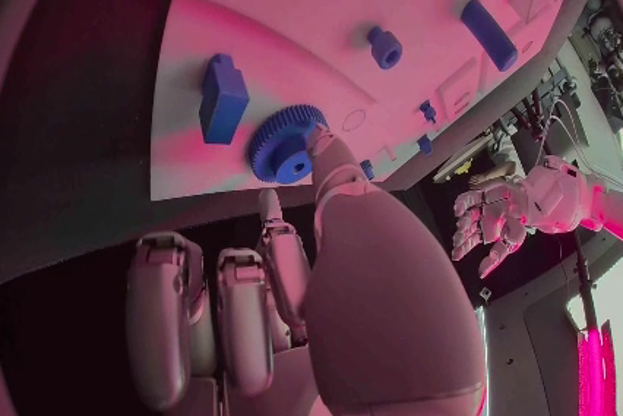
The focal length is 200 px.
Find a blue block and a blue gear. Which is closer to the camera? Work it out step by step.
Blue block: pixel (223, 98), depth: about 5.8 cm
Blue gear: pixel (285, 142), depth: about 12.0 cm
Compare the depths: 5.8 < 12.0
Closer to the camera: blue block
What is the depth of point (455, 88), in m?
0.169
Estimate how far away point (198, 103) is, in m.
0.076
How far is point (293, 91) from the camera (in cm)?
10.1
